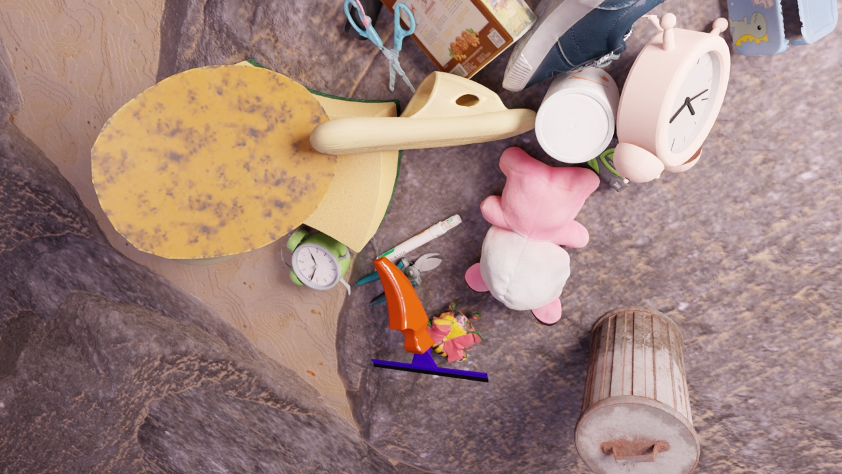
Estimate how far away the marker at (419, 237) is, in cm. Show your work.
Edge pixels: (387, 258), (460, 217)
True size across the view ≈ 11.9 cm
Size in pixels = sqrt((460 - 387)^2 + (258 - 217)^2) = 84 px
Focal length ≈ 600 px
Distance = focal length * true size / size in pixels = 600 * 11.9 / 84 = 85.0 cm
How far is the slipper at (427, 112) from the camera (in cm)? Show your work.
Edge pixels: (311, 132), (536, 114)
True size across the view ≈ 25.4 cm
Size in pixels = sqrt((536 - 311)^2 + (132 - 114)^2) = 226 px
Distance = focal length * true size / size in pixels = 600 * 25.4 / 226 = 67.4 cm
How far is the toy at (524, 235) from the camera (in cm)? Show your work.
Edge pixels: (560, 167), (509, 308)
True size across the view ≈ 18.8 cm
Size in pixels = sqrt((560 - 509)^2 + (308 - 167)^2) = 150 px
Distance = focal length * true size / size in pixels = 600 * 18.8 / 150 = 75.2 cm
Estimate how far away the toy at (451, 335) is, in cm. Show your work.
Edge pixels: (429, 321), (466, 358)
True size across the view ≈ 7.8 cm
Size in pixels = sqrt((466 - 429)^2 + (358 - 321)^2) = 52 px
Distance = focal length * true size / size in pixels = 600 * 7.8 / 52 = 90.0 cm
